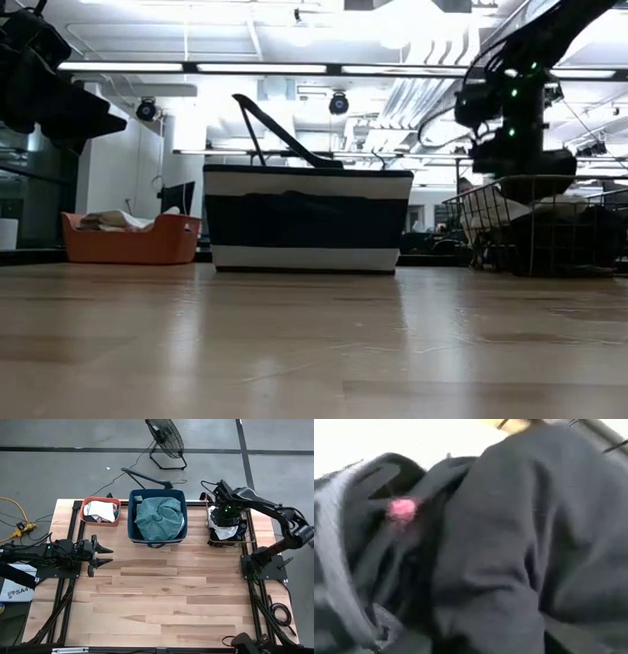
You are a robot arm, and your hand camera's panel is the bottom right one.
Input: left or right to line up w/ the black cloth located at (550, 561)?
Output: right
